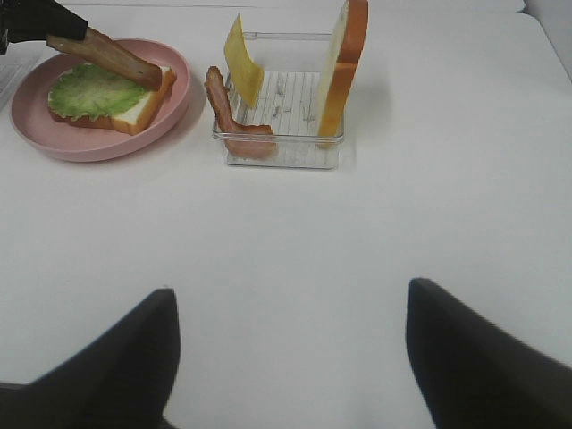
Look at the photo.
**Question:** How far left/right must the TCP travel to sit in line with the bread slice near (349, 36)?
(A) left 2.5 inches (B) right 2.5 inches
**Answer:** (B) right 2.5 inches

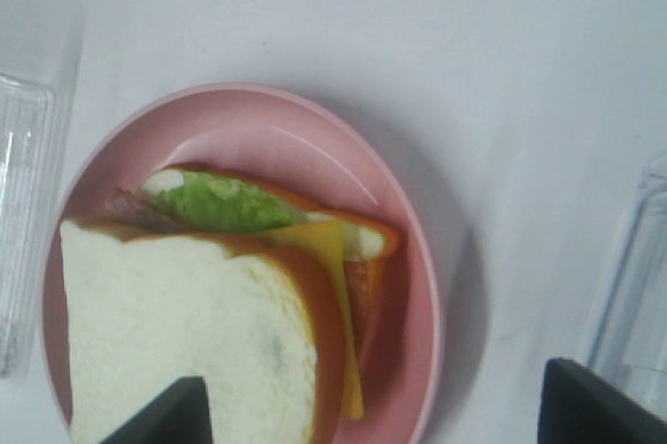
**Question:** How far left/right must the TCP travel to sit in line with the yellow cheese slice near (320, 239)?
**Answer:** left 0.6 inches

